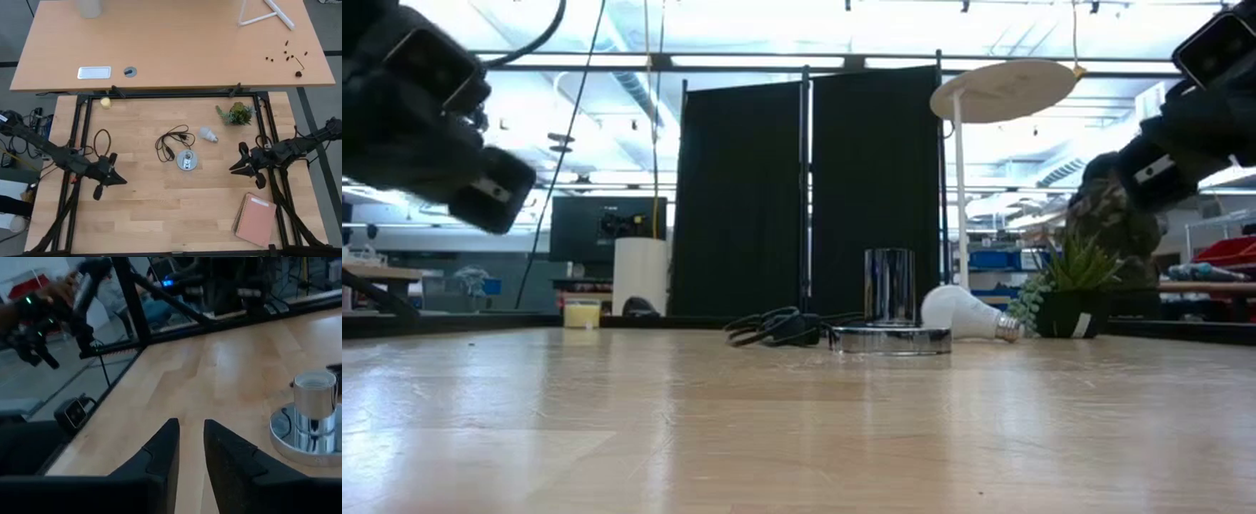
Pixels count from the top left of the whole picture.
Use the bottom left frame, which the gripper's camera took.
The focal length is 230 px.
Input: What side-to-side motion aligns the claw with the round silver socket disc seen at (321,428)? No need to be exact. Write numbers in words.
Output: Right fifteen centimetres
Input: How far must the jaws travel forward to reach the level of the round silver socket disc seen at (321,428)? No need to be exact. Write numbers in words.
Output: Twelve centimetres
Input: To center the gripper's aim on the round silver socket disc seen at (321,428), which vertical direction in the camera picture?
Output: Down
